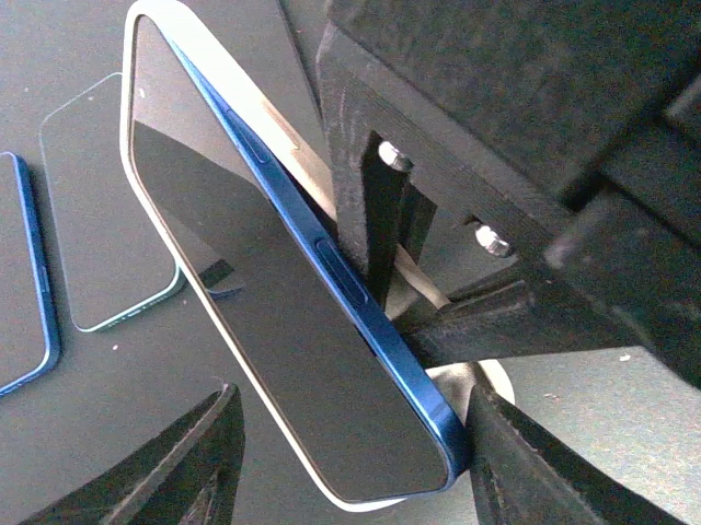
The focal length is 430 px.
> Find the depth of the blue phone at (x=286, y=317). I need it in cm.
12.3 cm
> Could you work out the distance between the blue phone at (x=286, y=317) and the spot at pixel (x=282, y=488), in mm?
101 mm
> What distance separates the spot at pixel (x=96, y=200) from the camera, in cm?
24.2 cm
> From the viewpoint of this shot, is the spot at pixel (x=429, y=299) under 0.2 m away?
yes
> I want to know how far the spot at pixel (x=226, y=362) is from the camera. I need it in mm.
204 mm
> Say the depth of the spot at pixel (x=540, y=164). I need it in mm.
41 mm
